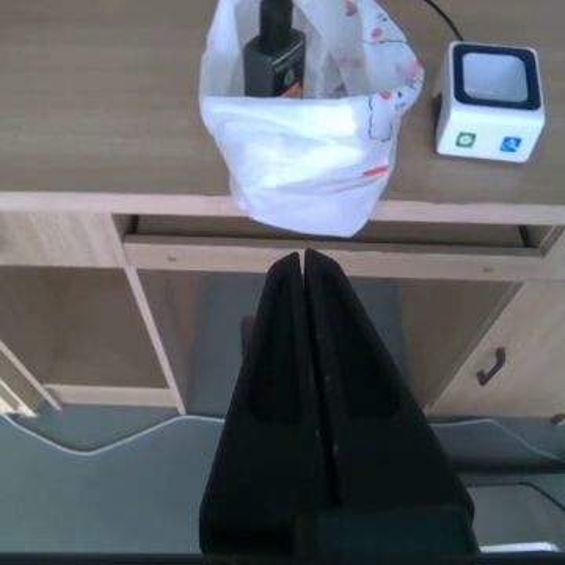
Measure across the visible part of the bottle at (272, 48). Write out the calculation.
Actual span ~ 6.4 cm
Opposite edges: (244, 48), (305, 48)
Apparent span = 305 - 244 = 61 px
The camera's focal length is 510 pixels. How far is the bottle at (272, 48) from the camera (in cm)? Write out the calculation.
Depth = focal length * actual span / apparent span = 510 * 6.4 / 61 = 53.5 cm
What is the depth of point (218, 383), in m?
1.194
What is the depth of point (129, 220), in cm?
63.2
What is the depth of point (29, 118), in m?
0.601
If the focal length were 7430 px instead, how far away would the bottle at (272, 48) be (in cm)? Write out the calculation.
Depth = focal length * actual span / apparent span = 7430 * 6.4 / 61 = 779.5 cm
